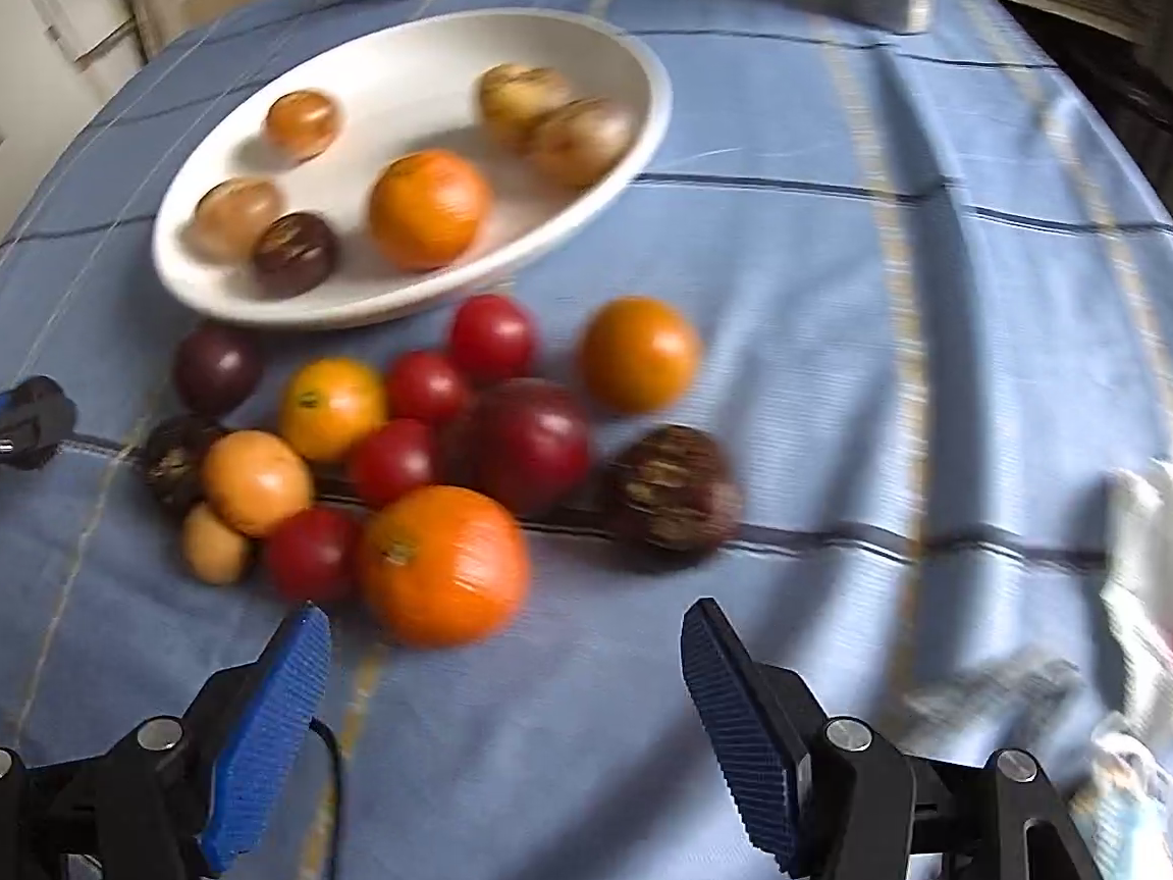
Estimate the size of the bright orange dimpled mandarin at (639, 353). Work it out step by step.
Actual size ~ 3.5 cm
Opposite edges: (620, 411), (657, 299)
Apparent size = sqrt((657 - 620)**2 + (411 - 299)**2) = 118 px
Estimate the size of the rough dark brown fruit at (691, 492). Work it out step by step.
Actual size ~ 3.8 cm
Opposite edges: (606, 472), (741, 505)
Apparent size = sqrt((741 - 606)**2 + (505 - 472)**2) = 139 px
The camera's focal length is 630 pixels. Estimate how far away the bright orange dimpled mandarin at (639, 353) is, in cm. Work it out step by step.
Distance = focal length * actual size / apparent size = 630 * 3.5 / 118 = 18.7 cm
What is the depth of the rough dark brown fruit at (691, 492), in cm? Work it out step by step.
Distance = focal length * actual size / apparent size = 630 * 3.8 / 139 = 17.2 cm
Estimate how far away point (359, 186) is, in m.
0.287
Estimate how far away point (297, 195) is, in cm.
29.6
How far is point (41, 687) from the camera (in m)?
0.199
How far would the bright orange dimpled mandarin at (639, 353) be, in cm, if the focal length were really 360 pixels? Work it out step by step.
Distance = focal length * actual size / apparent size = 360 * 3.5 / 118 = 10.7 cm
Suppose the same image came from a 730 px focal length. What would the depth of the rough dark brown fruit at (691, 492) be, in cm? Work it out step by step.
Distance = focal length * actual size / apparent size = 730 * 3.8 / 139 = 20.0 cm
